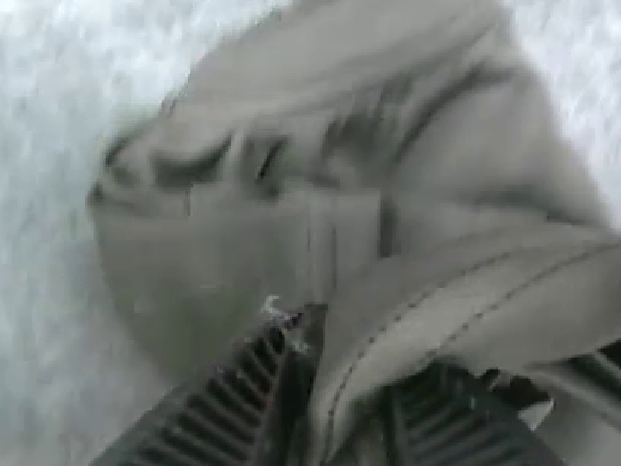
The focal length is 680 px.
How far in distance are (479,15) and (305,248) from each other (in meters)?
0.075

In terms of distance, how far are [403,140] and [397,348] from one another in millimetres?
74

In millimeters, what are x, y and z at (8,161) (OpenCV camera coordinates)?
(-79, -19, 193)

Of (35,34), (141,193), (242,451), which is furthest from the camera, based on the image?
(35,34)

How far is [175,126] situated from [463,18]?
77 mm

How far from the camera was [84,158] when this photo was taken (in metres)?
0.193

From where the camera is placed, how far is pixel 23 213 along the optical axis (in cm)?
19.4

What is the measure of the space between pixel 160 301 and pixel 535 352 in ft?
0.312

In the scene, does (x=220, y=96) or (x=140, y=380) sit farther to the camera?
(x=140, y=380)

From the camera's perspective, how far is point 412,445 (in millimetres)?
96

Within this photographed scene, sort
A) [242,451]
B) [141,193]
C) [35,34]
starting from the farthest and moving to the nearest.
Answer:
1. [35,34]
2. [141,193]
3. [242,451]

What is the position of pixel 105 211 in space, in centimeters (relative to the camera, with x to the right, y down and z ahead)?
(-4.8, -0.5, 17.0)

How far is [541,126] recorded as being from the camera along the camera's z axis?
0.578 ft

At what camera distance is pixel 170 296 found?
17.3cm

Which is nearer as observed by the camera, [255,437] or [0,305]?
[255,437]

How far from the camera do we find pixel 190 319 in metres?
0.174

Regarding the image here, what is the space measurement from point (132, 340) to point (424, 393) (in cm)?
11.5

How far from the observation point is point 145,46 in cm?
18.9

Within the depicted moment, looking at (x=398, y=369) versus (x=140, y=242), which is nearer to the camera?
(x=398, y=369)

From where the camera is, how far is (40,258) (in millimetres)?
196

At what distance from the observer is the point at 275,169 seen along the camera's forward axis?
17.1cm

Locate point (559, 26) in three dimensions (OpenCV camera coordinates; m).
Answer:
(0.072, -0.060, 0.190)
